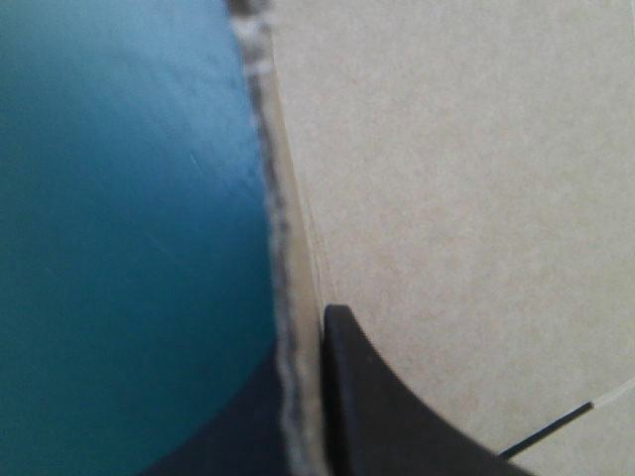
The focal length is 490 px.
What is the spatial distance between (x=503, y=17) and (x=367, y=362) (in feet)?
0.66

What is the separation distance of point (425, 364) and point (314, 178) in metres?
0.10

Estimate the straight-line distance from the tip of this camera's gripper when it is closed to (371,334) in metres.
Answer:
0.12

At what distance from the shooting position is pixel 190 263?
232 mm

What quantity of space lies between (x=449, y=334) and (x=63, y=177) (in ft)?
0.65

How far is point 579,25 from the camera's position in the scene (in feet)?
0.76

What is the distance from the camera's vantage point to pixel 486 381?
23.8 centimetres

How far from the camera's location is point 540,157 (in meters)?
0.23

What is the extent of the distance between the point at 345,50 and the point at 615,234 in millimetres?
155

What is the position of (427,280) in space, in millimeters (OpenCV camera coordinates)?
(54, 32, 236)

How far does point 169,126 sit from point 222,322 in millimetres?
96

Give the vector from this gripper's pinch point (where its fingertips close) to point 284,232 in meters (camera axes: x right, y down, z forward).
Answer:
(-0.016, -0.022, 0.114)

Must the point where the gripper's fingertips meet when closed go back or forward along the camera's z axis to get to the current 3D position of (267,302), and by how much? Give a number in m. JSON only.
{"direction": "forward", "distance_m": 0.115}

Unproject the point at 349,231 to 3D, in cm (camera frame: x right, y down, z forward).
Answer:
(1.7, 0.9, 23.4)

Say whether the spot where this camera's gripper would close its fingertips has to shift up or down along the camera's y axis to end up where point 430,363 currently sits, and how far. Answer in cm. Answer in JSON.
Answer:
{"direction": "down", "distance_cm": 4.1}

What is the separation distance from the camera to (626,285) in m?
0.24

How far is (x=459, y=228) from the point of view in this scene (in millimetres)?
235

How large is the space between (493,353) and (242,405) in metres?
0.19

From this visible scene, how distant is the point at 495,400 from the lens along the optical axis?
0.783ft

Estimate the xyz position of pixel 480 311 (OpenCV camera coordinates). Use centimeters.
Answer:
(8.0, 4.7, 23.7)

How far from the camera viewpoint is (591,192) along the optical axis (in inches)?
9.28

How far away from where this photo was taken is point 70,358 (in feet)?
0.77
